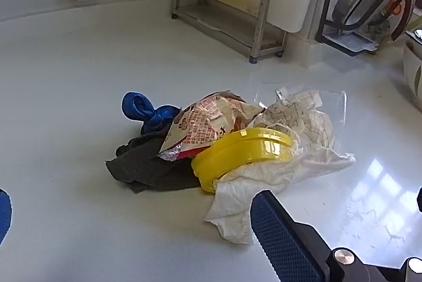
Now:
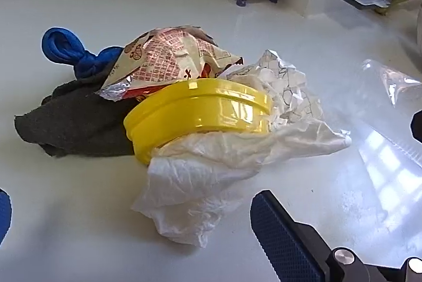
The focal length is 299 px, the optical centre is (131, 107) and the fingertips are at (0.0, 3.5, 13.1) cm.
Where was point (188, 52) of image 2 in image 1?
[221, 113]
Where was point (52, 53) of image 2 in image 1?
[133, 112]
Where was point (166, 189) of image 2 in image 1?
[229, 202]
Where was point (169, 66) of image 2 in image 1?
[207, 131]
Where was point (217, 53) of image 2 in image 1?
[245, 107]
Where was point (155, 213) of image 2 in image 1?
[220, 221]
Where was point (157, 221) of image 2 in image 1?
[222, 227]
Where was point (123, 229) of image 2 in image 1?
[188, 241]
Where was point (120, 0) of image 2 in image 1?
[153, 62]
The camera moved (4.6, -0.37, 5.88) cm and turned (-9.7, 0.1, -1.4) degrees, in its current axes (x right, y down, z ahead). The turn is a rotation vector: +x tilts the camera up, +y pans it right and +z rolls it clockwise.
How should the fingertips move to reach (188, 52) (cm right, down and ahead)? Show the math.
Match in image 1: (221, 113)
Lens distortion: too large to triangulate
Depth by eye: about 17.2 cm
Right of the camera = (x - centre x) * depth / focal length = (188 - 131) * 17.2 / 299 = 3.3 cm
Down from the camera = (y - centre y) * depth / focal length = (52 - 107) * 17.2 / 299 = -3.2 cm
Offset = (right, down, depth) - fingertips = (3.3, -3.2, 17.2) - (0.0, 3.5, 13.1) = (3.3, -6.7, 4.1) cm
Between the fingers? no
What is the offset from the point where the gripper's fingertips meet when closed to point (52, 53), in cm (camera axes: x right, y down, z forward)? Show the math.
Match in image 1: (133, 112)
Lens distortion: small
Corrected for the turn = (133, 112) rotated by (9.7, -0.1, 1.4) degrees = (133, 61)
Disparity in x = 133 - 52 = 81 px
Pixels from centre = 133 - 131 = 2 px
Depth = (focal length * move right - pixels from centre * move ahead) / disparity = (299 * 4.6 - 2 * 5.88) / 81 = (1375.4 - 11.76) / 81 = 1363.64 / 81 = 16.8 cm
Right of the camera = (x - centre x) * depth / focal length = (52 - 131) * 16.8 / 299 = -4.4 cm
Down from the camera = (y - centre y) * depth / focal length = (53 - 107) * 16.8 / 299 = -3.0 cm
Offset = (right, down, depth) - fingertips = (-4.4, -3.0, 16.8) - (0.0, 3.5, 13.1) = (-4.4, -6.5, 3.7) cm
Between the fingers? no
